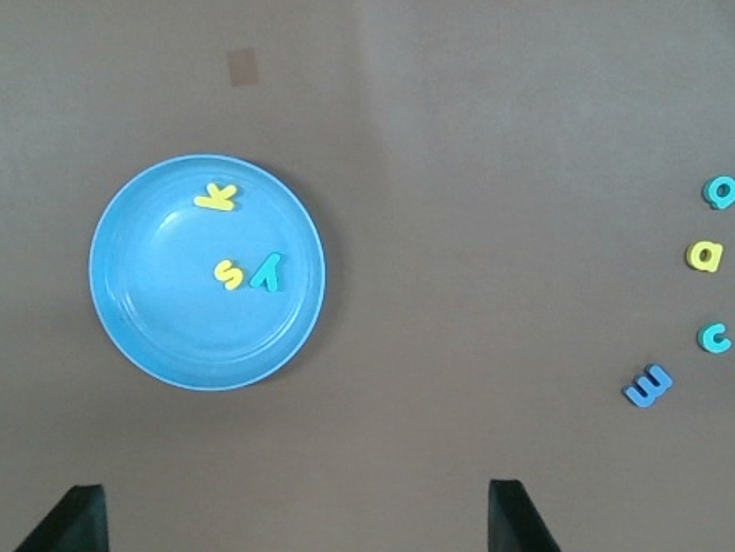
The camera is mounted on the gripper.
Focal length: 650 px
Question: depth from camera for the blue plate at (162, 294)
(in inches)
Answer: 21.8 inches

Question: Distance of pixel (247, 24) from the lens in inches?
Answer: 20.7 inches

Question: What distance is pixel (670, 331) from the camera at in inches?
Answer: 22.3 inches

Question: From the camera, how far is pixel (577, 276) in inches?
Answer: 22.0 inches

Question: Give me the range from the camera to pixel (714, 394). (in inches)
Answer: 22.6 inches

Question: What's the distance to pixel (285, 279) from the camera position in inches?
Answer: 21.8 inches

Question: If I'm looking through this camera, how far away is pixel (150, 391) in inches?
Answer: 22.5 inches

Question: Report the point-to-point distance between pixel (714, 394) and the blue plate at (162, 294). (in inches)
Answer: 19.2 inches

